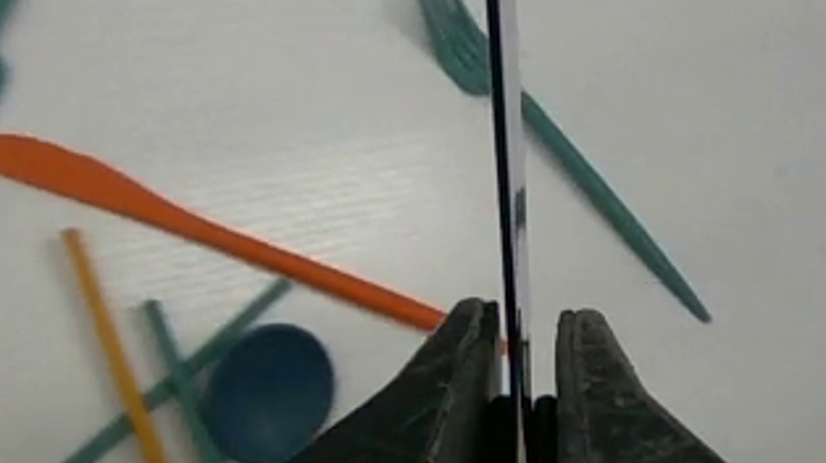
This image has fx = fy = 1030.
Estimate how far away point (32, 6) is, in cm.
30.1
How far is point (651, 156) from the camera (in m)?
0.425
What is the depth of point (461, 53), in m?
0.379
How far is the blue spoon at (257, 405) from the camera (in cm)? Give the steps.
Physical size: about 4.1 cm
Edges: (219, 444), (319, 344)
Apparent size = sqrt((319 - 219)^2 + (444 - 344)^2) = 141 px
Depth = focal length * physical size / apparent size = 1030 * 4.1 / 141 = 30.0 cm
